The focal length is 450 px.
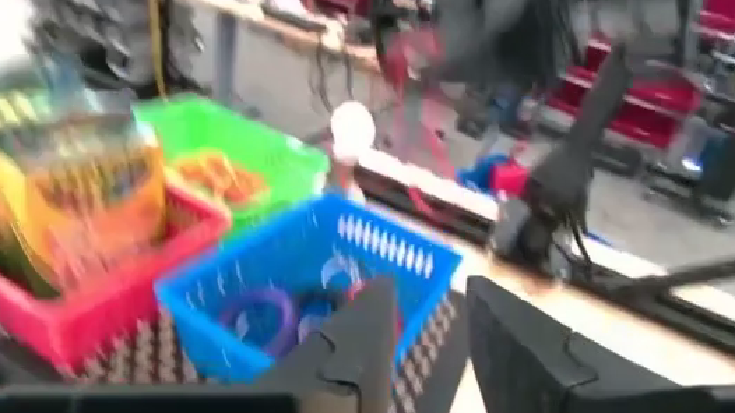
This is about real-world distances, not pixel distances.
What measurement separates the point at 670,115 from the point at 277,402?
14.075 feet

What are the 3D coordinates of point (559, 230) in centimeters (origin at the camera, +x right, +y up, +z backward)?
(27.9, -3.6, -64.2)

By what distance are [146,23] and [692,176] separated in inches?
158.07

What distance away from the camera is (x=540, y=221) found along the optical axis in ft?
2.101

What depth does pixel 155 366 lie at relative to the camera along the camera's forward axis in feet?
0.804

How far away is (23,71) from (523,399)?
286mm

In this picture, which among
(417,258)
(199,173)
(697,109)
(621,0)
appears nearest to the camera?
(621,0)

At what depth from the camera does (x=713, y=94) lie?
125.25 inches

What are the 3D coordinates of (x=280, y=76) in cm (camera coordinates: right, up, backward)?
(-66.3, 99.6, -352.5)

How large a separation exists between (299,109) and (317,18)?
48.32 inches

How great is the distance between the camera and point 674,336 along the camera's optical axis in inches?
23.39

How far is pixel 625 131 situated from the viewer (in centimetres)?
367.7

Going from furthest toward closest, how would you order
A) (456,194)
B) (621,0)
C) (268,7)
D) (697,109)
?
(697,109) > (268,7) > (456,194) > (621,0)

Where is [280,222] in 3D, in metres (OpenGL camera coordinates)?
(-0.054, -0.010, -0.284)

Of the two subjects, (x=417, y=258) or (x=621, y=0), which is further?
(x=417, y=258)

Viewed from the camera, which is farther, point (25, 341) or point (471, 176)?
point (471, 176)

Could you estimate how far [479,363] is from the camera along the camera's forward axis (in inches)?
3.55

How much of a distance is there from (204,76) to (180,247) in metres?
3.259

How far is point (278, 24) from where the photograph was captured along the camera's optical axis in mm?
2074

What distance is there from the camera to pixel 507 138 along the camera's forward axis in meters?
3.594

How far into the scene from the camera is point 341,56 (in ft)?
6.412

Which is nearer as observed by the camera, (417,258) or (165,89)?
(417,258)

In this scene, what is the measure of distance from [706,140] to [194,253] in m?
4.179
